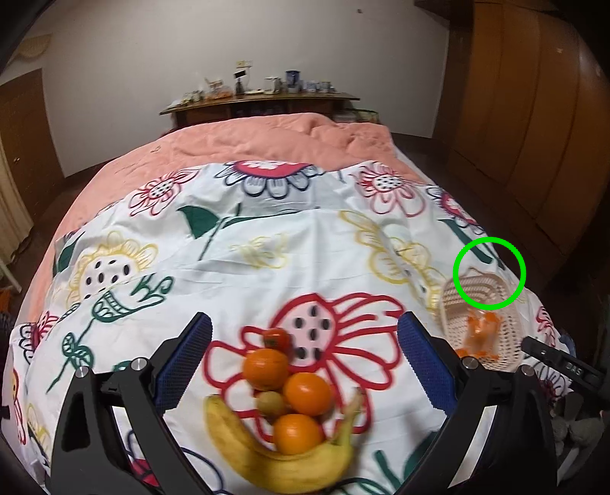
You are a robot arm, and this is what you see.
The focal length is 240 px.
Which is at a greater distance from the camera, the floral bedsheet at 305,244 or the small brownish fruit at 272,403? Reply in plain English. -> The floral bedsheet is more distant.
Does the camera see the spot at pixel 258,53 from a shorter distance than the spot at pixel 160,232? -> Nope.
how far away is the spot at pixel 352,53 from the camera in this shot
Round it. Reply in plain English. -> Estimated at 197 cm.
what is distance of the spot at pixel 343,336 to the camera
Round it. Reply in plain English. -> Estimated at 22 cm.
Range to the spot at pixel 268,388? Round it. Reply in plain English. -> The spot at pixel 268,388 sits about 17 cm away.
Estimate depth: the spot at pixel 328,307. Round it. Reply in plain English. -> Its depth is about 24 cm.
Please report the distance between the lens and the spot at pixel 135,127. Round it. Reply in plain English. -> About 207 cm.
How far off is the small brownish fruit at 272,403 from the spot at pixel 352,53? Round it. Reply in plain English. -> About 306 cm, straight-line.
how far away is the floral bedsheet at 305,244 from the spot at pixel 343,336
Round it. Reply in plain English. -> approx 13 cm
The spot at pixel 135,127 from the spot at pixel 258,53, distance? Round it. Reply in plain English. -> Roughly 172 cm in a straight line.
